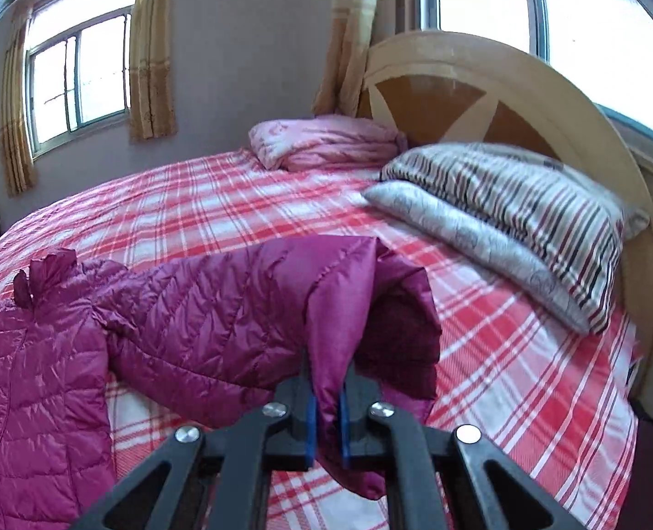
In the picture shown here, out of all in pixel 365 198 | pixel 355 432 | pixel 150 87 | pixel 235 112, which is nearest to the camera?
pixel 355 432

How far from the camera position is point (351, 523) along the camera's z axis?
0.137m

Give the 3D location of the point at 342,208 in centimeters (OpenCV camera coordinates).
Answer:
(3.4, -12.1, 59.7)

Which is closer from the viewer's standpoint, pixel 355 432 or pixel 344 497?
pixel 355 432

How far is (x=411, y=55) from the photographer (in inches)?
31.21

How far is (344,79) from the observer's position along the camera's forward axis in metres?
1.149

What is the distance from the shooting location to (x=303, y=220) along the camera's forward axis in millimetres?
545

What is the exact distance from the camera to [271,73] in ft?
5.807

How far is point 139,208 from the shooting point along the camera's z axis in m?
0.656

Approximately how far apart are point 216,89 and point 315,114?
38.77 inches

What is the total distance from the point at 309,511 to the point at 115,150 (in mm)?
2336

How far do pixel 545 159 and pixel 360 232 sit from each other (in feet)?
1.443

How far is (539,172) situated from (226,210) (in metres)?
0.666

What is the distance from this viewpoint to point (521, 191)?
0.399 metres

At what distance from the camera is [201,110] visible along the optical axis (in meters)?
1.706

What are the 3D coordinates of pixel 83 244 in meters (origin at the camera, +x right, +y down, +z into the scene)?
(-0.580, -0.062, 0.487)

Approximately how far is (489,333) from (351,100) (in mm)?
1244

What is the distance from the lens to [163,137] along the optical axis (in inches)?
65.95

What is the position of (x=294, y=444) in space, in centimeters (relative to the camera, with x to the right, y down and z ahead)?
(-0.8, 4.7, 6.3)

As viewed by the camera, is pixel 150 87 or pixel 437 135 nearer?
pixel 437 135

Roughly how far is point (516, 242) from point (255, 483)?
0.472m

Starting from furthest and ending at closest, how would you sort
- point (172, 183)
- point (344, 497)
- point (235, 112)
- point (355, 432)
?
point (235, 112), point (172, 183), point (344, 497), point (355, 432)

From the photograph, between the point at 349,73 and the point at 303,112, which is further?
the point at 303,112
